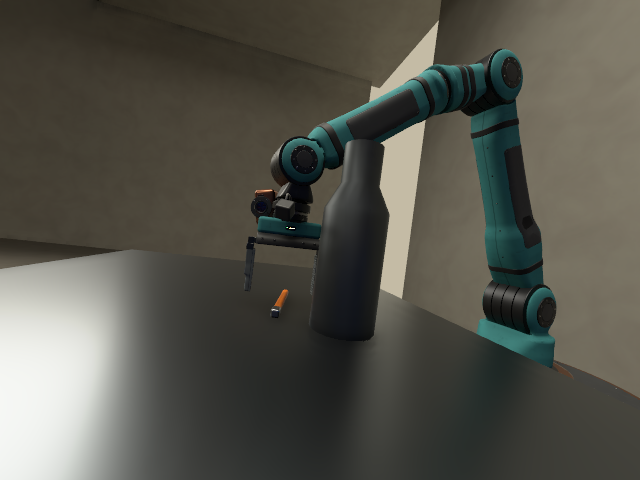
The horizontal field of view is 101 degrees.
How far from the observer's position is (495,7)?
2920 mm

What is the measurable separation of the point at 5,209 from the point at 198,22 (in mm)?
5156

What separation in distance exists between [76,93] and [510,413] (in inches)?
295.93

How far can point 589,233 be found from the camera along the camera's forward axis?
1.840m

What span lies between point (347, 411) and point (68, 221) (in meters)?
6.992

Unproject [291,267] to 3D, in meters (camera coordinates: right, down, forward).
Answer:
(-0.117, 0.113, 1.080)

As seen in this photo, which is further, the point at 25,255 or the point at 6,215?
the point at 6,215

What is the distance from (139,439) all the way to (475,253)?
10.291 ft

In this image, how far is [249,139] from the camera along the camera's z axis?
5.875 metres

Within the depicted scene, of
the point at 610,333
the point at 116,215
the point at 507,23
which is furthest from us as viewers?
the point at 116,215

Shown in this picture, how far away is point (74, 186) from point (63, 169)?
1.190 ft

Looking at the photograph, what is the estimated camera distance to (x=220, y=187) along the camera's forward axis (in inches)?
226.99

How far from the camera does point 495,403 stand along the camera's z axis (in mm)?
245

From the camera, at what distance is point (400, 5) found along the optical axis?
14.395 feet

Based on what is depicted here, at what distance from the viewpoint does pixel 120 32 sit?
5226 mm

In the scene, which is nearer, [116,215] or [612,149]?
[612,149]

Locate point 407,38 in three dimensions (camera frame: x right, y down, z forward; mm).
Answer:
(1685, -3880, 5051)

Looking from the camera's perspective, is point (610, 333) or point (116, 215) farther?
point (116, 215)

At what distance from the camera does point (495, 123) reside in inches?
24.75

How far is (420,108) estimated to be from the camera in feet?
1.765

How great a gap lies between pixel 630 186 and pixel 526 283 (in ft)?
5.897

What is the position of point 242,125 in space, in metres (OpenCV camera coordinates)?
(-1.722, -2.544, 5.830)

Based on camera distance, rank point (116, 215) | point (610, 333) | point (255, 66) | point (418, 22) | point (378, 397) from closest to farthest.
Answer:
1. point (378, 397)
2. point (610, 333)
3. point (418, 22)
4. point (116, 215)
5. point (255, 66)
